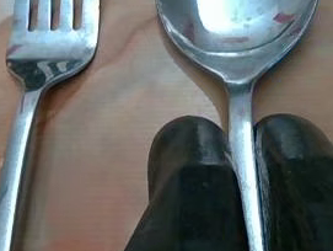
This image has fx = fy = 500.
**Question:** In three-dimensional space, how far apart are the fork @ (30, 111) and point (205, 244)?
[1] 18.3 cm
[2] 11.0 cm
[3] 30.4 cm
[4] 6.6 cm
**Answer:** [4] 6.6 cm

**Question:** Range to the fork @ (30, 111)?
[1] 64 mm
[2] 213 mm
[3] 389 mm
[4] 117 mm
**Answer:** [4] 117 mm

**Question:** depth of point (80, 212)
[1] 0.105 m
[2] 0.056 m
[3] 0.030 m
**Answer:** [1] 0.105 m

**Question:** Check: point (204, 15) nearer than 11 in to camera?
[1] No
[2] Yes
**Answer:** [2] Yes

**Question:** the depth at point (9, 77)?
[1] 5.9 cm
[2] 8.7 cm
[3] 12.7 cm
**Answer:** [3] 12.7 cm

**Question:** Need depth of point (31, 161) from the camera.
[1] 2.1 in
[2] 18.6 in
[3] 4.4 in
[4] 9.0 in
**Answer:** [3] 4.4 in

